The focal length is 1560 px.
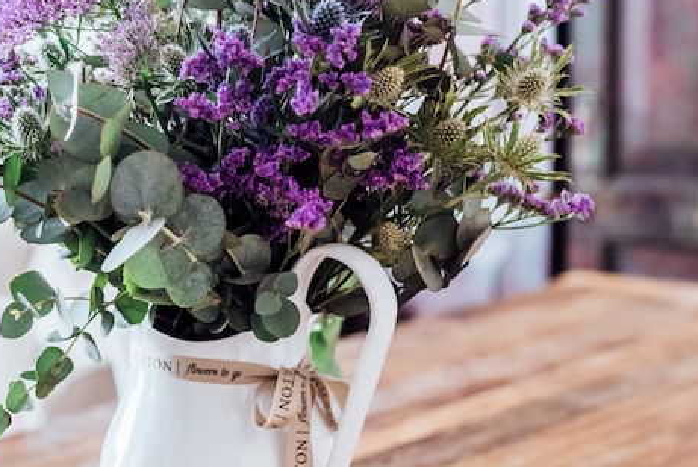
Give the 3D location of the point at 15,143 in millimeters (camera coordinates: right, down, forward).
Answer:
(-162, -44, 751)

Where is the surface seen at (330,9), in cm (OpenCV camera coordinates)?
(-1, -11, 74)

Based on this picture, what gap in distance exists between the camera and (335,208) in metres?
0.77

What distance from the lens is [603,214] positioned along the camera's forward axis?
2876 mm

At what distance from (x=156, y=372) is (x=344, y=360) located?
0.75 metres

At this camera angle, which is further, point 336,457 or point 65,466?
point 65,466

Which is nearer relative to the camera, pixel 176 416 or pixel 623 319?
pixel 176 416

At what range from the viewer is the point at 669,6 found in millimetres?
2801

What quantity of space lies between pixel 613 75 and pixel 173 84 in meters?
2.17

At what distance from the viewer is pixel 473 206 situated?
825 millimetres

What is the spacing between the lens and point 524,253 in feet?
9.78

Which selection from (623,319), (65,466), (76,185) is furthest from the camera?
(623,319)

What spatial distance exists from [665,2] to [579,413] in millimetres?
1527

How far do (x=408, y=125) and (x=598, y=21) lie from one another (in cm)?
210

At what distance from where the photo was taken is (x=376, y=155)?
2.52 ft

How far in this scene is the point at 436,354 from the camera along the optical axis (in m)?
1.64

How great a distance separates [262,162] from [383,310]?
0.11 metres

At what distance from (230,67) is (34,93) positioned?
10 centimetres

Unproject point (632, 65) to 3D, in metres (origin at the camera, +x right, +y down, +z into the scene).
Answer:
(0.50, -0.30, 2.84)

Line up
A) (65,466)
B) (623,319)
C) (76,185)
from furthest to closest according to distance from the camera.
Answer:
1. (623,319)
2. (65,466)
3. (76,185)

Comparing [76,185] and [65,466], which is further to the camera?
[65,466]

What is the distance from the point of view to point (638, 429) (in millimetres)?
1377

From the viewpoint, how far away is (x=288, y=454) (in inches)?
32.3
